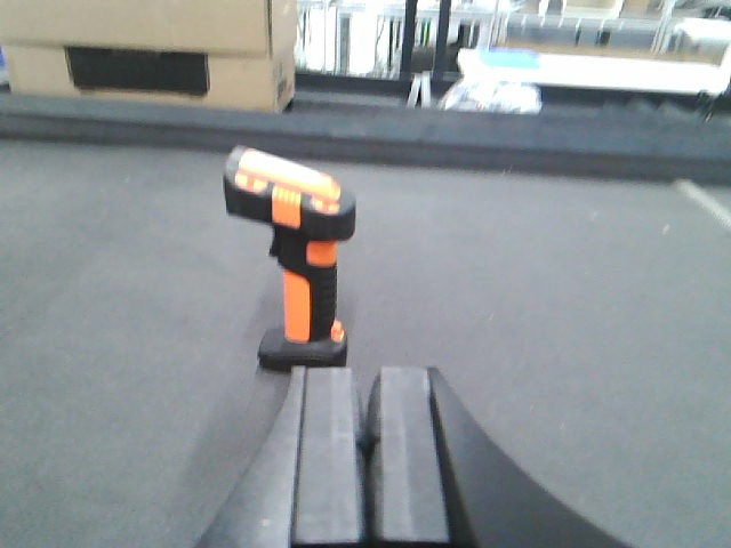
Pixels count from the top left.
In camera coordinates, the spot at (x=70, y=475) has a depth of 15.0 in.
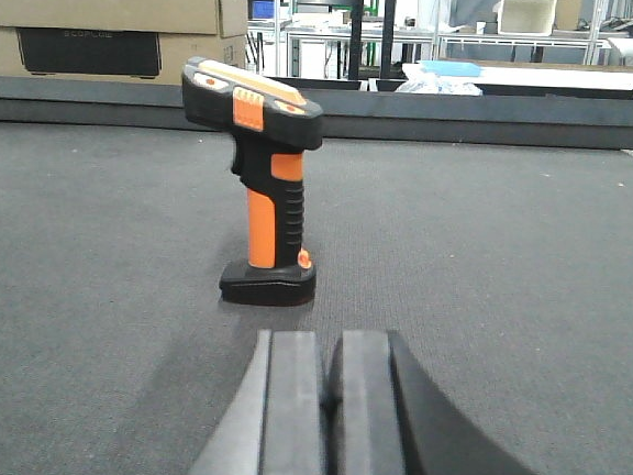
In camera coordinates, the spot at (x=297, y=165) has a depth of 15.8 in.
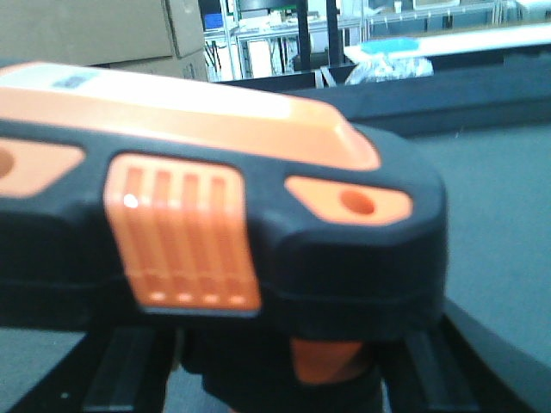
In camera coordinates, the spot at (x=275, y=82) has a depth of 46.7 in.
